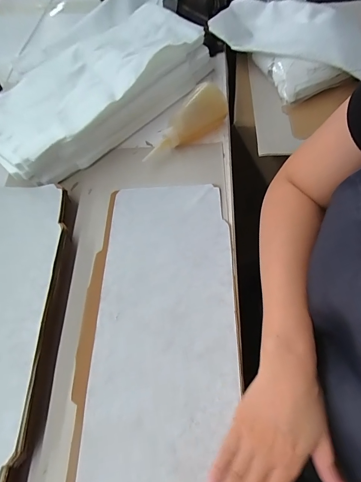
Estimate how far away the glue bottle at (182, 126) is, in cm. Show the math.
Edge pixels: (213, 82), (148, 161)
Physical size ≈ 17.0 cm
Size in the image = √((213 − 148)² + (161 − 82)²) = 102 px
Focal length ≈ 310 px
Depth = focal length × physical size / size in the image = 310 × 17.0 / 102 = 51.7 cm
